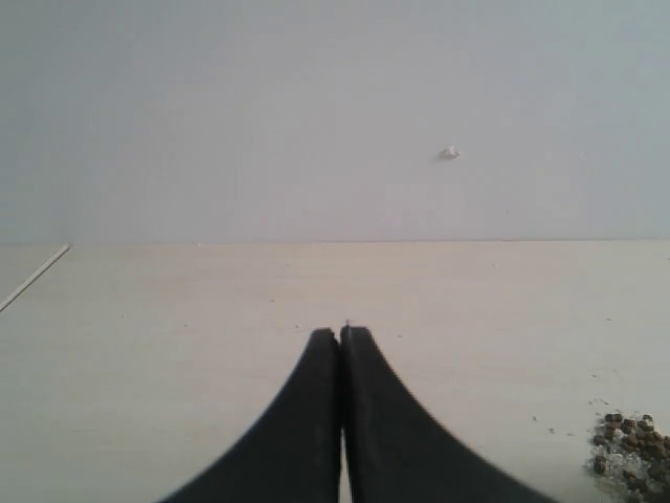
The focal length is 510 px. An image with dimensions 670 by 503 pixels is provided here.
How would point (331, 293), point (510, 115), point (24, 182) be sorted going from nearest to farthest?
point (331, 293) → point (510, 115) → point (24, 182)

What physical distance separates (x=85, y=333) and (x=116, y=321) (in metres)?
0.031

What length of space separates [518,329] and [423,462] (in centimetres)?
48.5

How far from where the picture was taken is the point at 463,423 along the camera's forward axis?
15.69 inches

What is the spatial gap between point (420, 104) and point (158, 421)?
0.444 meters

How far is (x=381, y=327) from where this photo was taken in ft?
1.708

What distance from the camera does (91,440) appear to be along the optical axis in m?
0.391

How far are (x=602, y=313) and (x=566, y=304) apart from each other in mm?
34

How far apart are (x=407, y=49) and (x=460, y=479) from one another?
58.9 cm

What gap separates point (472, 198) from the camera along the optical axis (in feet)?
2.240

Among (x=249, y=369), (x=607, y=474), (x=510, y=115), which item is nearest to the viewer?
(x=607, y=474)

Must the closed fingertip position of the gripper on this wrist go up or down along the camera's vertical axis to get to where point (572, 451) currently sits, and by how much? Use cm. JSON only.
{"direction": "down", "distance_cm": 12.7}

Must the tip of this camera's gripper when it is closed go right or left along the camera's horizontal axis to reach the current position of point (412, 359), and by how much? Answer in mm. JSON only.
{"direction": "right", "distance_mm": 71}

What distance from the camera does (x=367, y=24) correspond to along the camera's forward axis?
58.5cm

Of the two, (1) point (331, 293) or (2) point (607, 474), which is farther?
(1) point (331, 293)

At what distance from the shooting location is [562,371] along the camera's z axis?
0.453 meters

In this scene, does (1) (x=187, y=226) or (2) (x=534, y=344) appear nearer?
(2) (x=534, y=344)

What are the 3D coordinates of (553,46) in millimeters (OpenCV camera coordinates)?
(252, -207, 594)

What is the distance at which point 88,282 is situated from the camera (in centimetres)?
62.1

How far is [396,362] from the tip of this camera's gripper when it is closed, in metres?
0.365

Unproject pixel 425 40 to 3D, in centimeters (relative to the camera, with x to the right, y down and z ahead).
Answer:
(10.6, -21.5, 59.2)

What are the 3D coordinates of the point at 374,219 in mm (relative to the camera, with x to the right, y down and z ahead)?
(56, -12, 697)

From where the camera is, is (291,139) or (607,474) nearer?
(607,474)

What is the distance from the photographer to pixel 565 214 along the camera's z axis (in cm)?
69.1

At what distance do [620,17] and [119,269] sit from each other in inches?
25.90

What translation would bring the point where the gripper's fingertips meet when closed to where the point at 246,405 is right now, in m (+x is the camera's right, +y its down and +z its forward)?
(-0.072, 0.112, 0.303)

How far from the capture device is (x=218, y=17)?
1.910 feet
